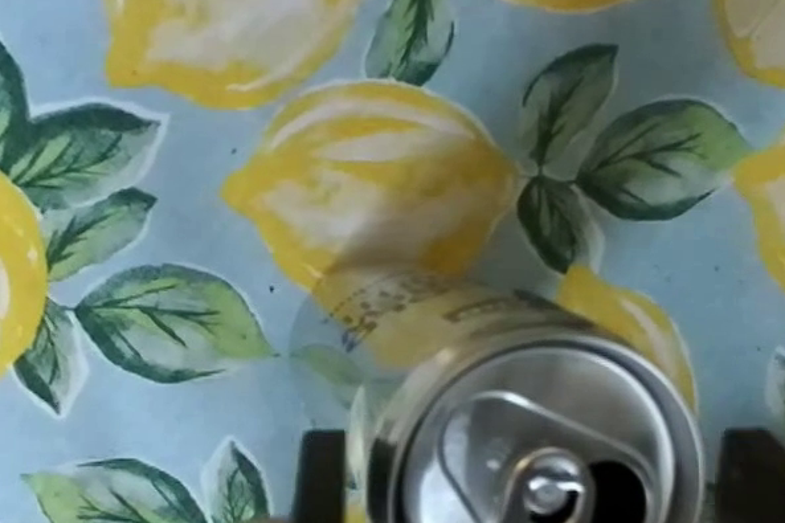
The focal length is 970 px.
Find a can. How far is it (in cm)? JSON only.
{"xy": [522, 427], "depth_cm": 15.8}
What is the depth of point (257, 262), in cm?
29.5
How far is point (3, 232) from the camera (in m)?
0.28
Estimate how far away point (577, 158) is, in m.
0.31
